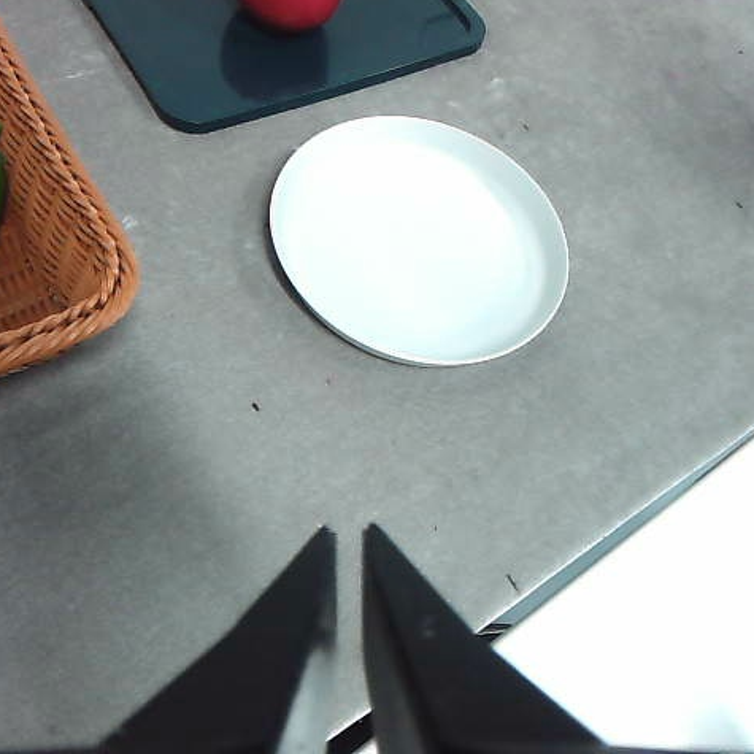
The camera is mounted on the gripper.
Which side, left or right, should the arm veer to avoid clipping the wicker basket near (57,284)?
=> right
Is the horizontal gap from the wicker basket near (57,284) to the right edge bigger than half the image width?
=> yes
